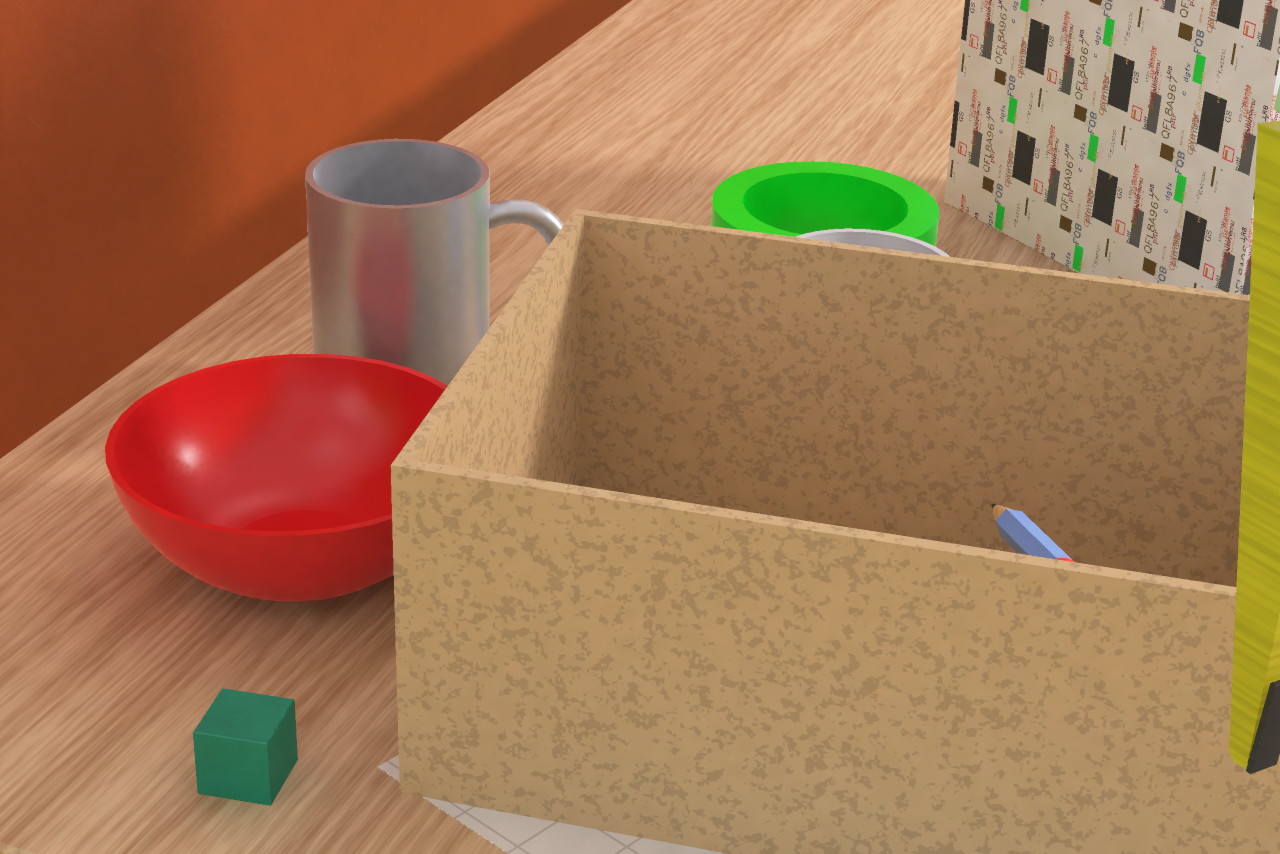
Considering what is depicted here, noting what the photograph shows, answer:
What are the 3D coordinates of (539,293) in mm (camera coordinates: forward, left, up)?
(768, 35, 46)

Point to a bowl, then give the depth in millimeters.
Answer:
[272, 471], 859 millimeters

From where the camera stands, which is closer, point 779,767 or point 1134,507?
point 779,767

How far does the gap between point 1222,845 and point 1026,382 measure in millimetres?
215

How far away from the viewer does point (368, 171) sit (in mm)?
918

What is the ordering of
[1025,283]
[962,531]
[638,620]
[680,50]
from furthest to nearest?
[680,50]
[962,531]
[1025,283]
[638,620]

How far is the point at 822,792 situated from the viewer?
2.183 ft

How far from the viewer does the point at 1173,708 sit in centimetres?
62.2

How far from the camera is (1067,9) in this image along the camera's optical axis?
103.4cm

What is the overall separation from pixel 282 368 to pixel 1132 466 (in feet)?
1.064

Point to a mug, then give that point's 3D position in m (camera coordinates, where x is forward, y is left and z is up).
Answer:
[405, 254], at (0.864, 0.091, 0.067)

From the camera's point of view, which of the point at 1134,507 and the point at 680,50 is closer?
the point at 1134,507

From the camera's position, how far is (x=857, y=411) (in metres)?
0.824

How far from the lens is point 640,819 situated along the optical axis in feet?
2.255

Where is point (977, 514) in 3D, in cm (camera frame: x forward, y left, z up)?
(83.2, -12.7, -3.3)

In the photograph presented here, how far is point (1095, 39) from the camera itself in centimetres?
102.4

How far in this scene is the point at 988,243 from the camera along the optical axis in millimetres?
1102

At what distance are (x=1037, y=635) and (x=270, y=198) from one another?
732mm

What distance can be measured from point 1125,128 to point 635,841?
48.1 cm
